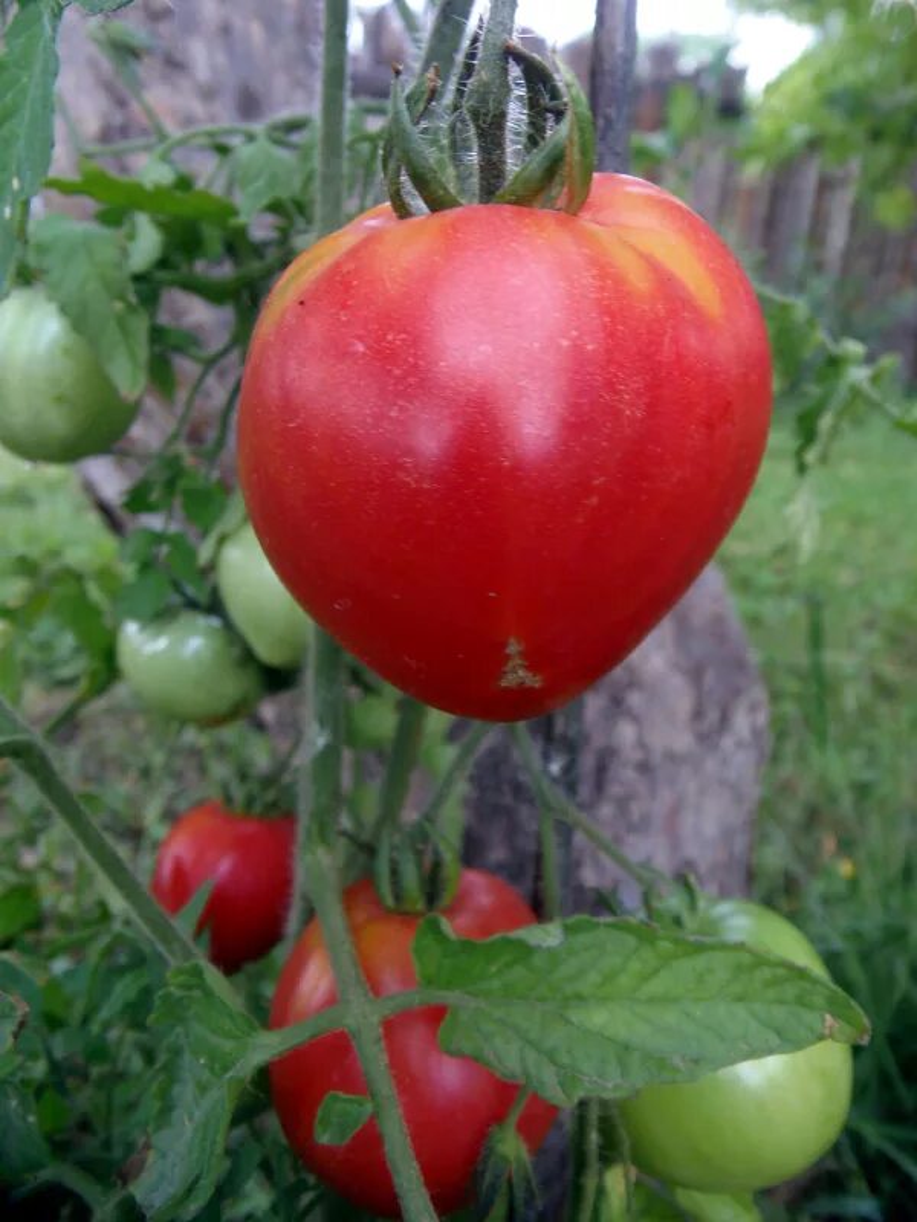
Query: Before I do anything, I need to know how wide the tomato stalk at (390,811) is. Tell me briefly.
Result: Edge to edge, the tomato stalk at (390,811) spans 5 mm.
Query: Before I do anything, I need to know how wide the green tomato stem at (346,1019) is. Tell me briefly.
Result: Edge to edge, the green tomato stem at (346,1019) spans 4 mm.
Query: Before I do anything, I need to know how wide the large red tomato at (505,436) is. Tell me briefly.
Result: Edge to edge, the large red tomato at (505,436) spans 81 mm.
